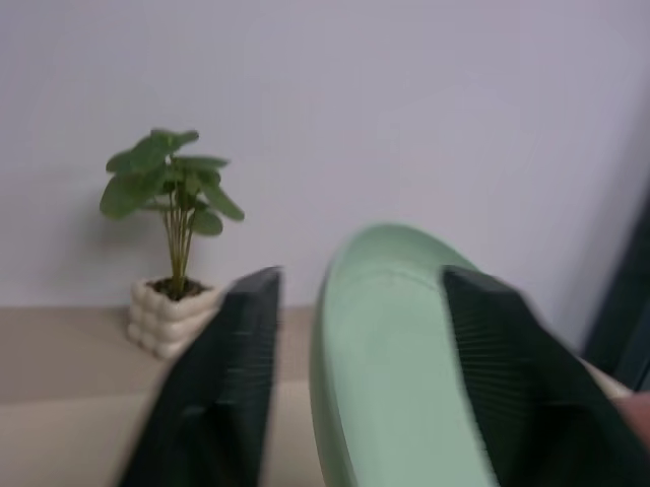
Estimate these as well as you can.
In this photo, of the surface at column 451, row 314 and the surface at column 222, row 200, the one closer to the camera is the surface at column 451, row 314.
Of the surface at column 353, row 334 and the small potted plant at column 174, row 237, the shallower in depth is the surface at column 353, row 334.
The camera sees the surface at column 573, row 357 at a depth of 72 millimetres.
